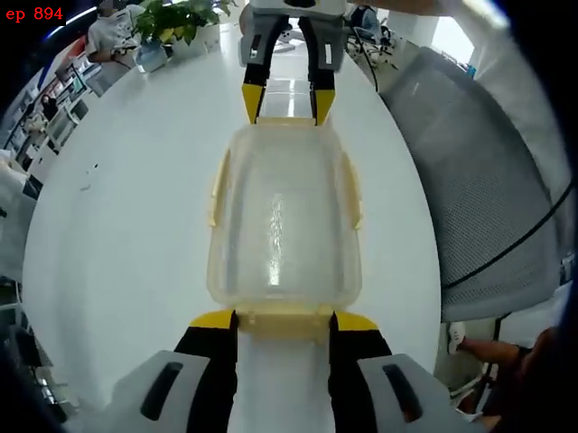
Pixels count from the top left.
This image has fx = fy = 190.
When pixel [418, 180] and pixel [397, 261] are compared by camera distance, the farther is pixel [418, 180].
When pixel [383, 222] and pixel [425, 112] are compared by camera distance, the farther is pixel [425, 112].
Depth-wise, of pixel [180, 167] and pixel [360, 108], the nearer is pixel [180, 167].
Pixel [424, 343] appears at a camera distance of 14.1 centimeters.
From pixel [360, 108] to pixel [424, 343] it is 37.0 centimeters.
